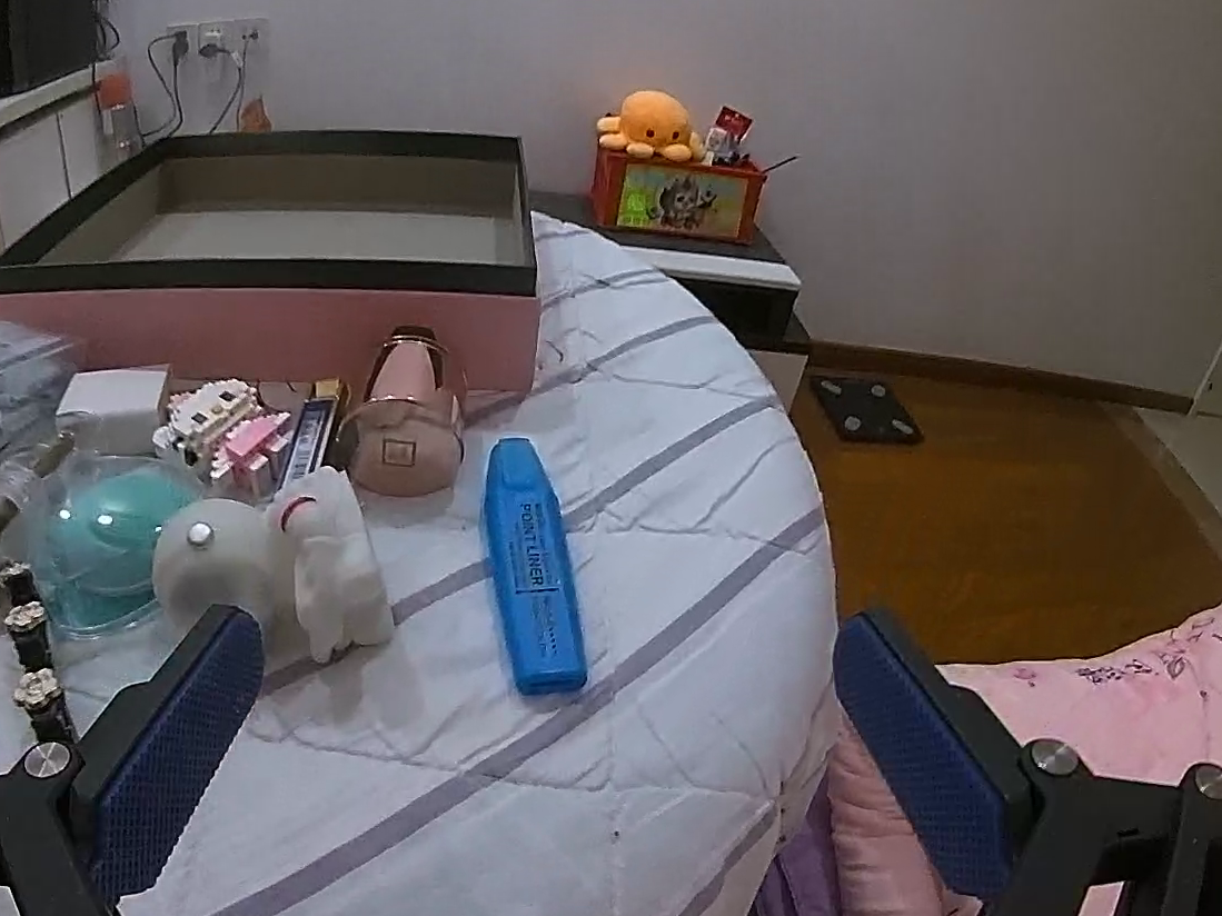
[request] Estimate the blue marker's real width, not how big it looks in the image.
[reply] 24 mm or so.
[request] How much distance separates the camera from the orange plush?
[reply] It's about 1199 mm away.
